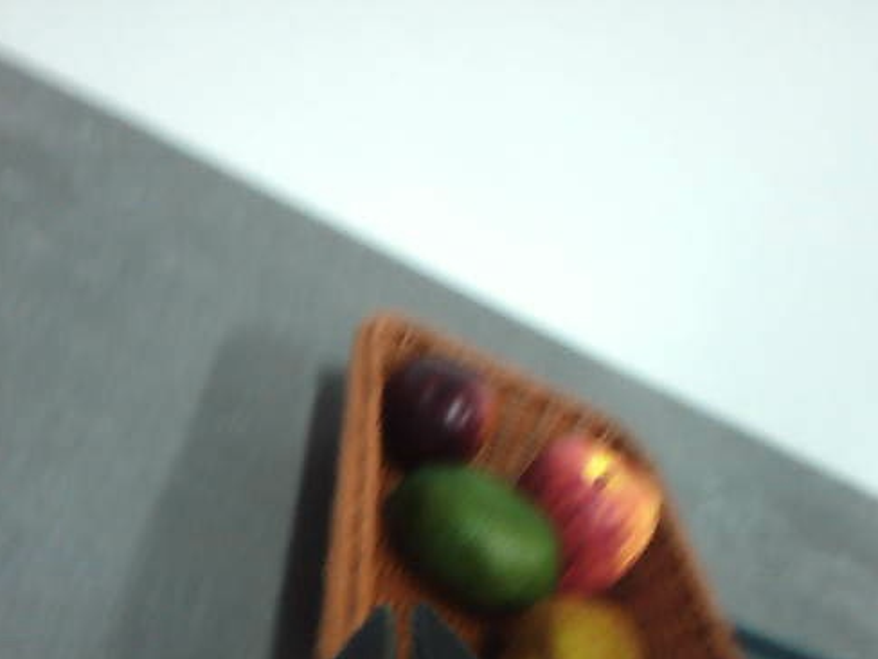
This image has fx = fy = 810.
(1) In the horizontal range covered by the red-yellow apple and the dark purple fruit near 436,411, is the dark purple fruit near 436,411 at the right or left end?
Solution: Left.
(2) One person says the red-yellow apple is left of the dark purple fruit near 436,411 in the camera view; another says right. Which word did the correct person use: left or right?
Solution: Right.
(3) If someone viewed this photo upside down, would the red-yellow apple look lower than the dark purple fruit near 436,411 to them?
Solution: No.
